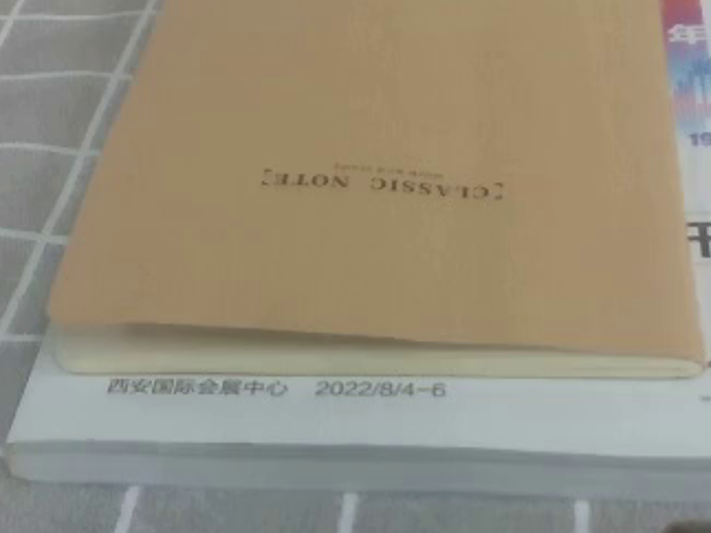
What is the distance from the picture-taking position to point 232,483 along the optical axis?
0.285 meters

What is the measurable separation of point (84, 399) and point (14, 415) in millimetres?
24

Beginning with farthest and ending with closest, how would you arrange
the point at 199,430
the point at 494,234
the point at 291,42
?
the point at 291,42 → the point at 494,234 → the point at 199,430

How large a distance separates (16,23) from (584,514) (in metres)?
0.273

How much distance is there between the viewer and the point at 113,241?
31.0cm

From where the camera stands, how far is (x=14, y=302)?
1.111 ft

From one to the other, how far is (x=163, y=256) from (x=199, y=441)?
1.88 inches

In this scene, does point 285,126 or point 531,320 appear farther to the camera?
point 285,126

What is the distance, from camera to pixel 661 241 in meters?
0.316

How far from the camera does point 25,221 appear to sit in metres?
0.365

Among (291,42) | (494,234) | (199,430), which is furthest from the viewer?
(291,42)

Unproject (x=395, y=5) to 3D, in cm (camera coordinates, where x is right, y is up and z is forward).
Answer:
(1.1, 7.4, 39.2)

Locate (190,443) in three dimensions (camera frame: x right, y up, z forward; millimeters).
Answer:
(-35, -38, 283)

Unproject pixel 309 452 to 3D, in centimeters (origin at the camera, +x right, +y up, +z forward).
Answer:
(-1.0, -4.0, 28.1)

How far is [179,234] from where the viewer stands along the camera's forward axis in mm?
312

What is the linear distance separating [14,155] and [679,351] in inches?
8.00

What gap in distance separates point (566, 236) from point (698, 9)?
127mm

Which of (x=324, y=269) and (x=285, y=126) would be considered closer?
(x=324, y=269)

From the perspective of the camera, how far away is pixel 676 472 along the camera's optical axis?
0.903ft

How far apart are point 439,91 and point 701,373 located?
109 millimetres

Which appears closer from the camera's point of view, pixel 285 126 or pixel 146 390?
pixel 146 390

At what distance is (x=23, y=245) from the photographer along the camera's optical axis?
1.168 ft

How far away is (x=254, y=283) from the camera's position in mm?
300
